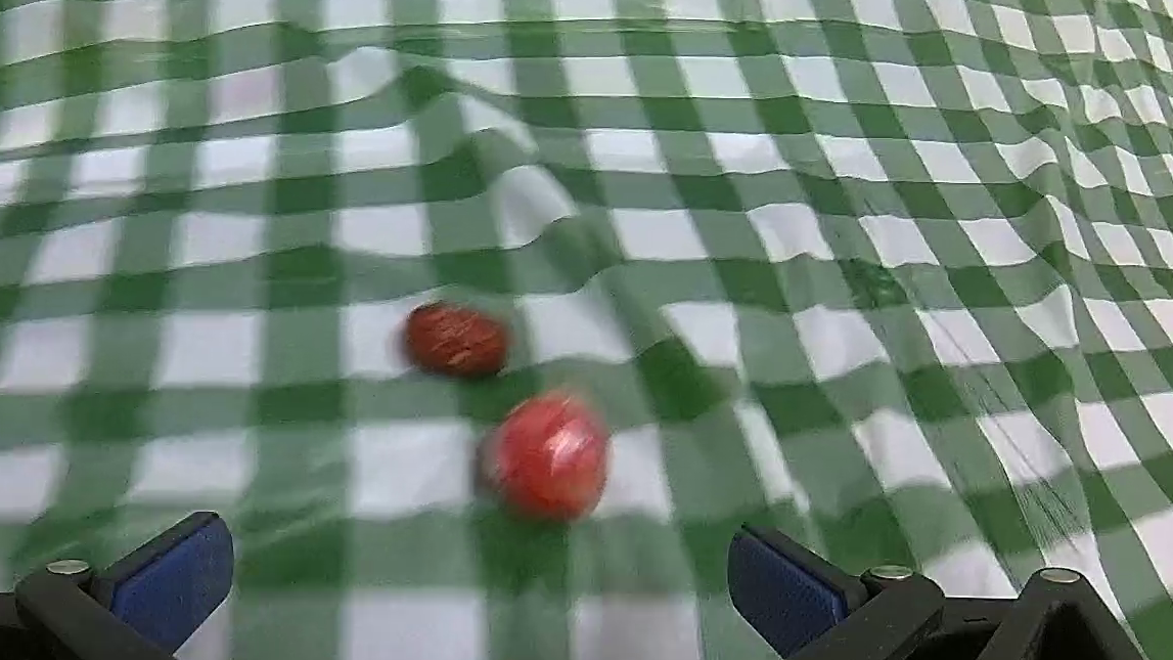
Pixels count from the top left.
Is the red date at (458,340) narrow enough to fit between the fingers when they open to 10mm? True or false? false
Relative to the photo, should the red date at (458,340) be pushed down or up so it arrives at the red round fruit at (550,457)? down
